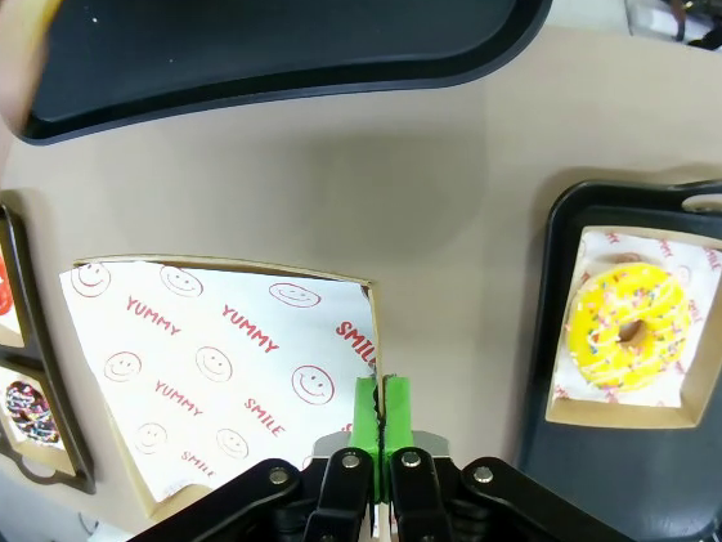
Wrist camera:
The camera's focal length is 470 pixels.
Find which of the box at [219, 353] and the point at [322, 152] lies farther from the camera.
the point at [322, 152]
Does the point at [321, 476] appear closer to the camera than the point at [366, 97] in this picture? (Y/N)
Y
How far is the point at [649, 88] from where the picture was taken? Use mm.
around 257mm
Could you tell me how far apart the point at [440, 254] and the box at [219, 353] really are? Use mm.
around 201mm
Ranking the point at [203, 310] and the point at [440, 254] by distance from the camera, which comes out farther?
the point at [440, 254]
distance from camera to the point at [434, 339]? Use mm.
around 347mm
